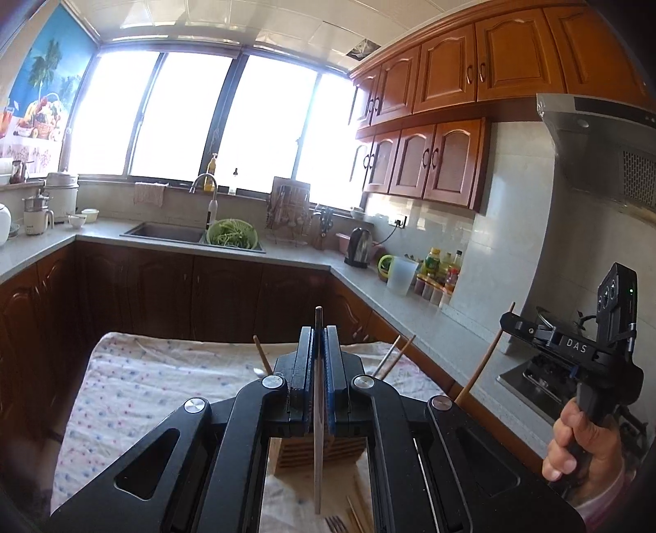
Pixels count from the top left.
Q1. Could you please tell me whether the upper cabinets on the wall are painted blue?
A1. No, the upper cabinets are a reddish-brown wood colour.

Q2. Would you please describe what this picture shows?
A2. A black gripper is held over a cloth-covered table with wooden utensils in a kitchen that has brown wooden cabinets, a long counter with a sink, and bright windows, while a hand holds another black gripper device on the right.

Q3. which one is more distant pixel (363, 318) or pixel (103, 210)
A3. That would be pixel (103, 210).

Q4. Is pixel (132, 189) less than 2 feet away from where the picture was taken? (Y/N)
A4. N.

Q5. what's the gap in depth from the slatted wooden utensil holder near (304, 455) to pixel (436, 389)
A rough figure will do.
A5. It's 1 foot farther away.

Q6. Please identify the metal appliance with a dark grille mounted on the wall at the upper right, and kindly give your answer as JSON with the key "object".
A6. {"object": "range hood"}

